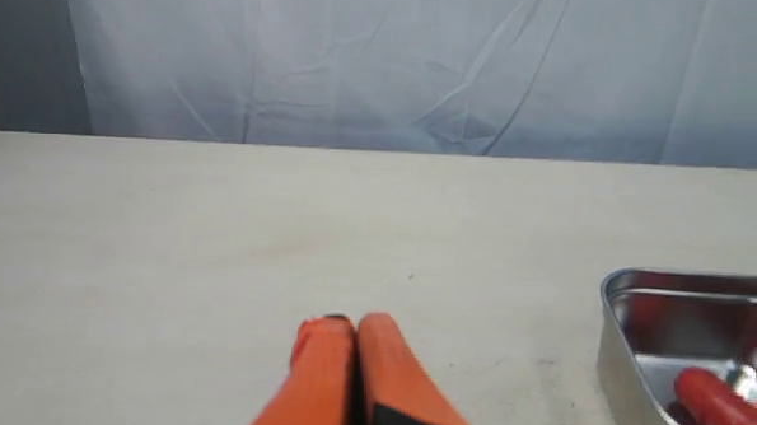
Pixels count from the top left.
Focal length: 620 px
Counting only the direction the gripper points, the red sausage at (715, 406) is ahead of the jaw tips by 0.194 meters.
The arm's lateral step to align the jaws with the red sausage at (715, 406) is 0.207 meters right.
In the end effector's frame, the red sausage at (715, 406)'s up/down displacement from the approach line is 0.166 meters down.
